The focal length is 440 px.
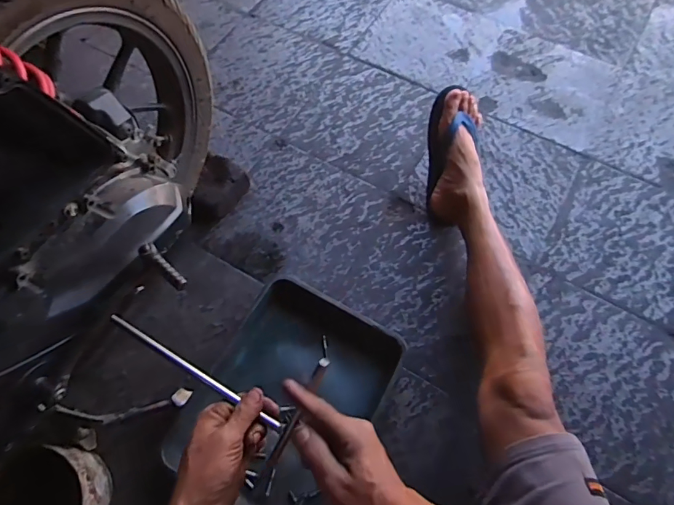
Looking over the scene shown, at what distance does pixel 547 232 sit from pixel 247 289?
23.02 inches

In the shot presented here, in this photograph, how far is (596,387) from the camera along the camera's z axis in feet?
2.404

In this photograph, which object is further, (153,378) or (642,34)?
(642,34)

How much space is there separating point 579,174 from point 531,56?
1.113ft

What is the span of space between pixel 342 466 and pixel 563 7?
1.213 m

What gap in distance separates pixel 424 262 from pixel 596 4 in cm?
84.4

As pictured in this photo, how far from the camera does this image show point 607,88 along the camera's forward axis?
994mm

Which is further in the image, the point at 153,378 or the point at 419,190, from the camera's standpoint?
the point at 419,190

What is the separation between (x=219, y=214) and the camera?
83.9 centimetres

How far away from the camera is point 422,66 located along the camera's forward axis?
104.0 cm

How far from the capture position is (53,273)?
18.03 inches

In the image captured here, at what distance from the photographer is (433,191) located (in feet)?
2.784

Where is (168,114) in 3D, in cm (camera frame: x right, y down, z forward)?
(-28.6, -23.4, 74.7)

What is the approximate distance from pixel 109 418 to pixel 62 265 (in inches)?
12.39

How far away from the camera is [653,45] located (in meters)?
1.044

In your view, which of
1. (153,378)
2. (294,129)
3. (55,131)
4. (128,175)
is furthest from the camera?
(294,129)

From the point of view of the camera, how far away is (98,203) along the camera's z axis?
497 millimetres

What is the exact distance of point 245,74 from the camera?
1.038 meters

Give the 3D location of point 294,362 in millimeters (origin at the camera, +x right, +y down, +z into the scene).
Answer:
(-73, 191, 767)

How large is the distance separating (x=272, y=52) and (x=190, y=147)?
41.4 centimetres

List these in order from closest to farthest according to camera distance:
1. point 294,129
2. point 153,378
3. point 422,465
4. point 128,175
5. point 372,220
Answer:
point 128,175 < point 422,465 < point 153,378 < point 372,220 < point 294,129

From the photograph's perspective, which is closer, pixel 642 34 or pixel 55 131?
pixel 55 131

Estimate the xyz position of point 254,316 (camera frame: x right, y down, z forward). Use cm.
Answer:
(-14.2, 11.1, 75.8)
